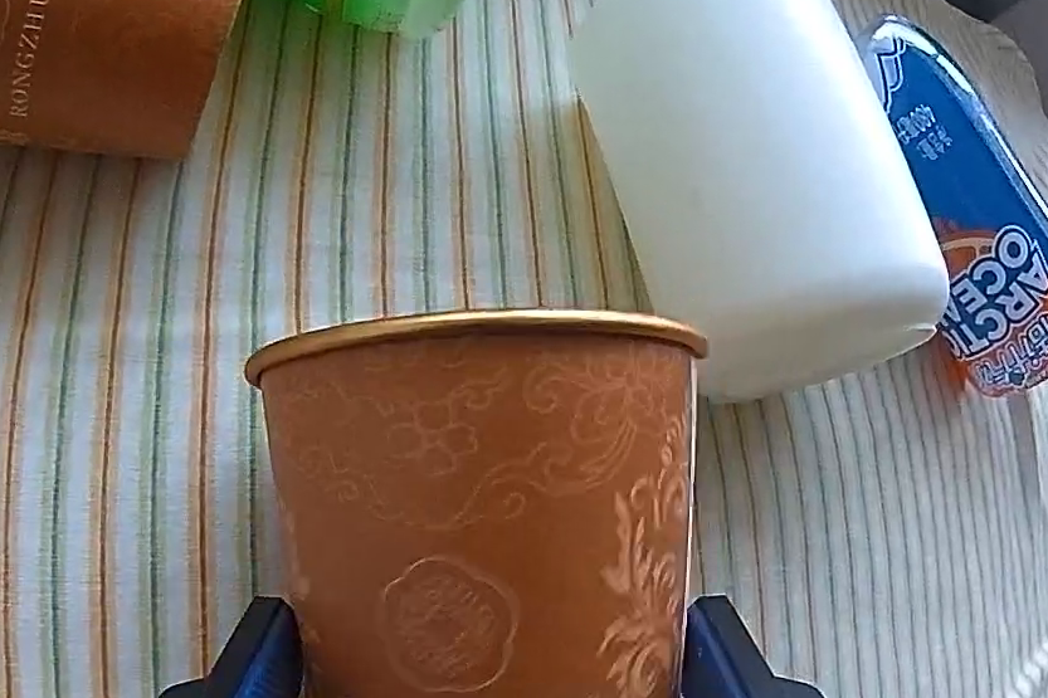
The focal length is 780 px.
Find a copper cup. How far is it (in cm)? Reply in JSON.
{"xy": [481, 481], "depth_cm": 8.8}
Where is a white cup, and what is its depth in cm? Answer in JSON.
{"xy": [774, 214], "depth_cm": 14.4}
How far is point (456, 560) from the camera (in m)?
0.09
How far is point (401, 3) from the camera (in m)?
0.15
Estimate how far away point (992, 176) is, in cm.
19.6
